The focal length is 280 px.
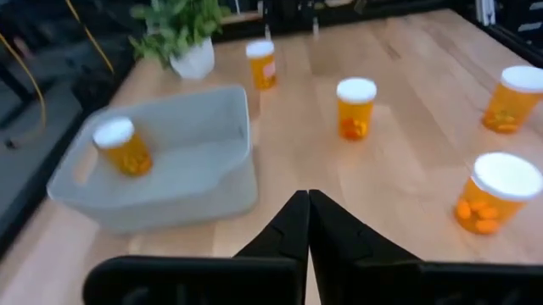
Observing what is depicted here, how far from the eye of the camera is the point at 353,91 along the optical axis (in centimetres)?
32.1

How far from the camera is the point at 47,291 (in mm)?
262

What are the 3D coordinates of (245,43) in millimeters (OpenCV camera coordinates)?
(-63, -248, 607)

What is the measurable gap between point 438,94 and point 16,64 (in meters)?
3.466

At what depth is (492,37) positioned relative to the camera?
1.624 feet

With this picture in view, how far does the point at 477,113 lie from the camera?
35.7 cm

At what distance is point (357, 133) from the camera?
13.56 inches

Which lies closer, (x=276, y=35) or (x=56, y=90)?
(x=276, y=35)

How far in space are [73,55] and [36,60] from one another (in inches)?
18.51

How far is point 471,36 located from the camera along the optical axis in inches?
19.62

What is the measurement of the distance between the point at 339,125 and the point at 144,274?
1.118 feet

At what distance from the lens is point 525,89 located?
286 mm

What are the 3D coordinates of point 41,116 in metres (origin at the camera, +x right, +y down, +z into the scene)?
(-1.810, -0.305, 2.119)

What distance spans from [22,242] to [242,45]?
50.1 cm

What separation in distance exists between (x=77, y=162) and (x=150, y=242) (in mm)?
116

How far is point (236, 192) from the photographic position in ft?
0.884

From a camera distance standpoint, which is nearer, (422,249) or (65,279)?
(422,249)

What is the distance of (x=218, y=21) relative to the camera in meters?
0.451

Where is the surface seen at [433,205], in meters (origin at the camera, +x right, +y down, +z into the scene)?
(0.160, 0.050, 0.273)

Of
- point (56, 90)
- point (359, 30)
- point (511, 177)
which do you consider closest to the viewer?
point (511, 177)

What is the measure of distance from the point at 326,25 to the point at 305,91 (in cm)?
25.3

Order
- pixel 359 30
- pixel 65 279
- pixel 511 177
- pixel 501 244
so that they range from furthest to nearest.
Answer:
pixel 359 30, pixel 65 279, pixel 501 244, pixel 511 177

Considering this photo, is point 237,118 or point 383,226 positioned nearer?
point 383,226
